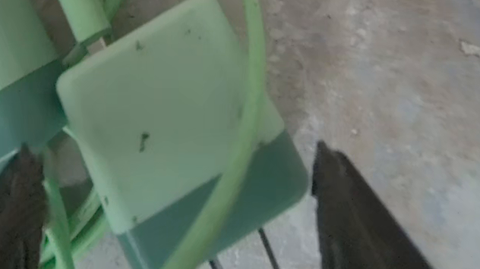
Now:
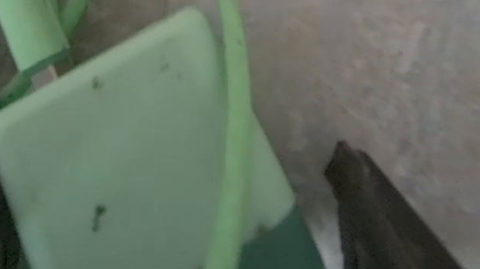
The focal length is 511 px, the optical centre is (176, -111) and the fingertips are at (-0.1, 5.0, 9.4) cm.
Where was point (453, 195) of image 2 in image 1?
[391, 20]
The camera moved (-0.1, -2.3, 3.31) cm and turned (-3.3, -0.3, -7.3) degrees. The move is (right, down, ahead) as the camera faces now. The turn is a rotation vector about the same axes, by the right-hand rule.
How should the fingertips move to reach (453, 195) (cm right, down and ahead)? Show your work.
Match in image 1: (391, 20)
Lens distortion: small
With the camera's turn undone = (391, 20) rotated by (3.3, 0.3, 7.3) degrees = (375, 15)
Disparity in y = 15 − 195 = -180 px
Pixels from centre = 15 − (-111) = 126 px
Depth = (focal length × move down − pixels from centre × move ahead) / disparity = (511 × (-2.3) − 126 × 3.31) / (-180) = (-1175.3 − 417.06) / (-180) = -1592.36 / (-180) = 8.8 cm
Right of the camera ≈ 4.8 cm
Down from the camera ≈ 4.9 cm
From the fingertips = (right, down, depth) − fingertips = (4.8, 4.9, 8.8) − (-0.1, 5.0, 9.4) = (4.9, -0.1, -0.6) cm
Between the fingers? maybe
